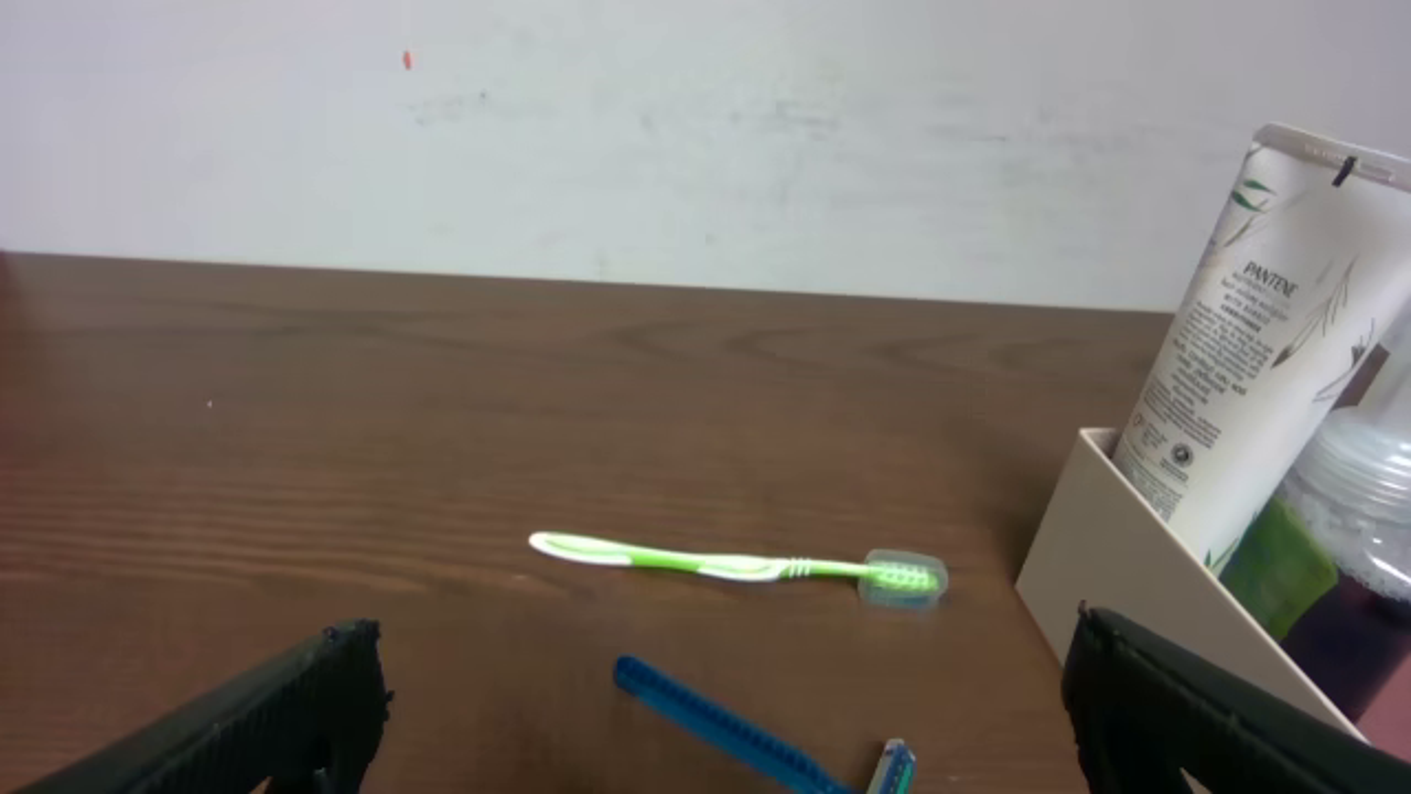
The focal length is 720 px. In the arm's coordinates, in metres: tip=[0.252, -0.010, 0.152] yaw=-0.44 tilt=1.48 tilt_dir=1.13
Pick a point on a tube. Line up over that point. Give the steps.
Tube: at (1301, 285)
Where the gripper would land: below the picture
Offset right in the picture ≈ 0.178 m
Offset up in the picture ≈ 0.138 m
Picture right, in the arm's axes = (cos(yaw), sin(yaw)) = (cos(-0.44), sin(-0.44)) = (0.905, -0.426)
Picture up, in the arm's axes = (-sin(yaw), cos(yaw)) = (0.426, 0.905)
Move = offset right * picture right + offset up * picture up = 0.178 * (0.905, -0.426) + 0.138 * (0.426, 0.905) = (0.220, 0.049) m
Target = tip + move = (0.252, -0.010) + (0.220, 0.049) = (0.472, 0.039) m
Distance to move = sqrt(0.220^2 + 0.049^2) = 0.225 m
Lined up to begin with (within 0.02 m)? 0.225 >= 0.02, so no
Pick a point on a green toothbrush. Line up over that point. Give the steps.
Green toothbrush: at (905, 581)
Where the gripper would land: below the picture
Offset right in the picture ≈ 0.099 m
Offset up in the picture ≈ 0.164 m
Picture right, in the arm's axes = (cos(yaw), sin(yaw)) = (cos(-0.44), sin(-0.44)) = (0.905, -0.426)
Picture up, in the arm's axes = (-sin(yaw), cos(yaw)) = (0.426, 0.905)
Move = offset right * picture right + offset up * picture up = 0.099 * (0.905, -0.426) + 0.164 * (0.426, 0.905) = (0.159, 0.106) m
Target = tip + move = (0.252, -0.010) + (0.159, 0.106) = (0.411, 0.096) m
Distance to move = sqrt(0.159^2 + 0.106^2) = 0.191 m
Lined up to begin with (within 0.02 m)? 0.191 >= 0.02, so no
